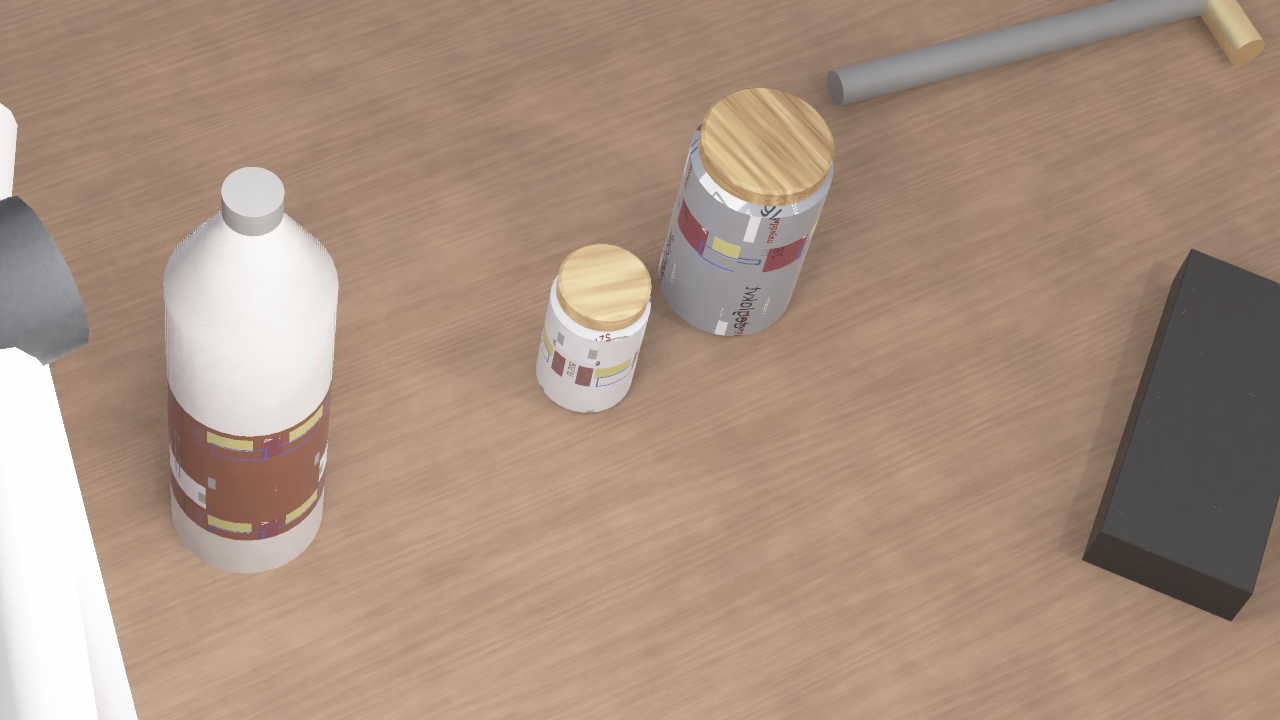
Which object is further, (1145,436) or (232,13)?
(232,13)

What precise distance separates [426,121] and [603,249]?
8.85 inches

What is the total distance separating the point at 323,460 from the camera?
134.8 centimetres

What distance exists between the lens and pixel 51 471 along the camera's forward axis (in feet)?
2.73

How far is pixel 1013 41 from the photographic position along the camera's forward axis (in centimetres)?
167.1

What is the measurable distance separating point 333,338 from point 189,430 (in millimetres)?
98

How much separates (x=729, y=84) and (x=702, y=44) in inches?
1.49

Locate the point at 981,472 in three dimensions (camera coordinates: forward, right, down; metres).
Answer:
(1.504, 0.213, 0.070)

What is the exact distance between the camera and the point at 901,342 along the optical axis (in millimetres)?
1549

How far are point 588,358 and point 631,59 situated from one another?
0.979 feet

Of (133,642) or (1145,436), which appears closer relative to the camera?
(133,642)

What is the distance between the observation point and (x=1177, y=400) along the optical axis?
1508 millimetres

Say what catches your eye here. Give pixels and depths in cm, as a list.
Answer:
- jar [746, 211]: 141.8 cm
- box [1200, 444]: 149.2 cm

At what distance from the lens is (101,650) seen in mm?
972

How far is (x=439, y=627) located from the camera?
139.2 cm

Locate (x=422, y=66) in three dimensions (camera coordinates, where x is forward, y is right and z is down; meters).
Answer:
(1.614, -0.146, -0.197)

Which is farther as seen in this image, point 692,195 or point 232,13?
point 232,13

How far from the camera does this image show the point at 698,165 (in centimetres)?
142.9
